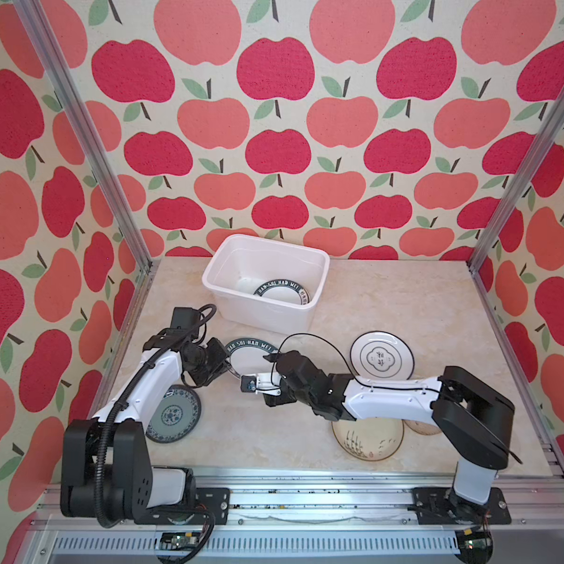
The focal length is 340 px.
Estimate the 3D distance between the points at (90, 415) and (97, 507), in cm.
63.1
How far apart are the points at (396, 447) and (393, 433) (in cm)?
3.8
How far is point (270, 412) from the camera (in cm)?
89.8
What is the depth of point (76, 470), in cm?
42.3
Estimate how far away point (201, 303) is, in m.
1.12
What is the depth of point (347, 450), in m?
0.81
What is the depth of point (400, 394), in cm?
54.2
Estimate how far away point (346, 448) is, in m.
0.81
